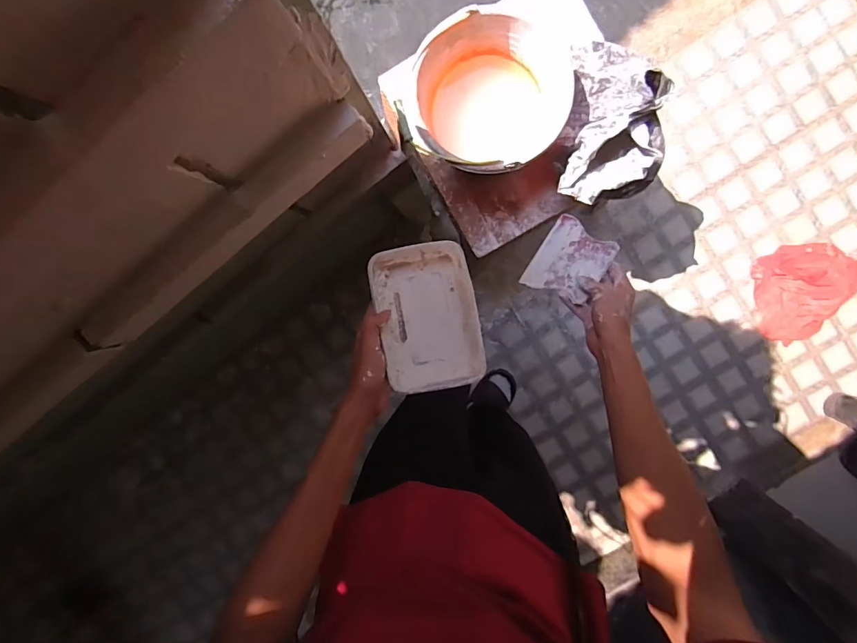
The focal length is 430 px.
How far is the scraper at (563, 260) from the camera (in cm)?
63.6
